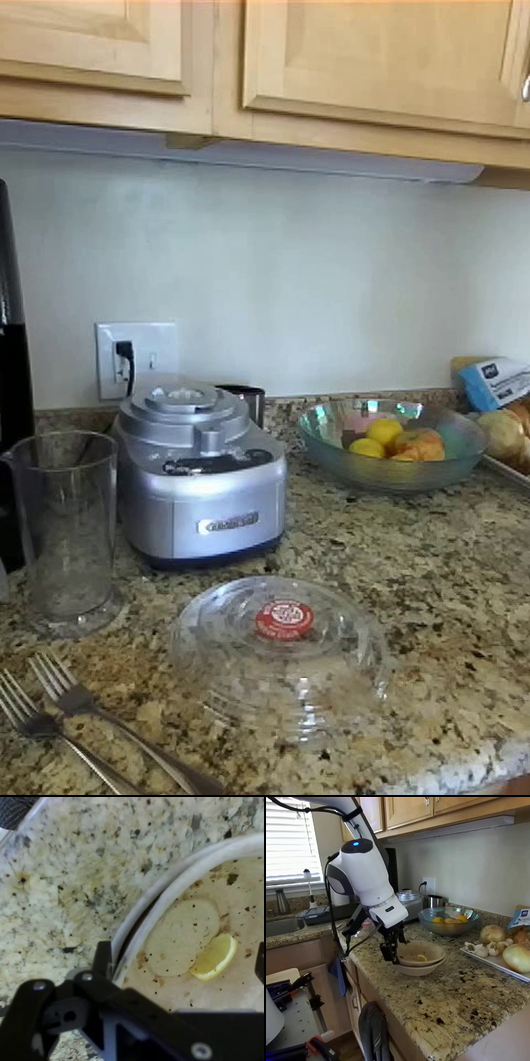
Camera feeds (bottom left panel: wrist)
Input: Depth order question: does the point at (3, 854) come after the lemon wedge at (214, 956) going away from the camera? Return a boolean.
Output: false
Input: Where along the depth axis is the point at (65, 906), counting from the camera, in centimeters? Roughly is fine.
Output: 21 centimeters
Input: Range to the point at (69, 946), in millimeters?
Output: 228 millimeters
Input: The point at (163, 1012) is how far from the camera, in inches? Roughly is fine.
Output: 3 inches
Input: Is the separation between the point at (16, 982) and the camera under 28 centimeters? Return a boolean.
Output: true
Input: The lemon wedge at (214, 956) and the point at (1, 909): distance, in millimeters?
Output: 198 millimeters
